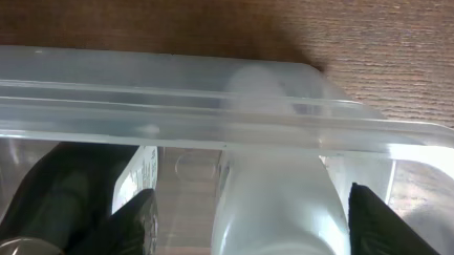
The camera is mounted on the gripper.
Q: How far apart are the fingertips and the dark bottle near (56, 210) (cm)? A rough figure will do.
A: 5 cm.
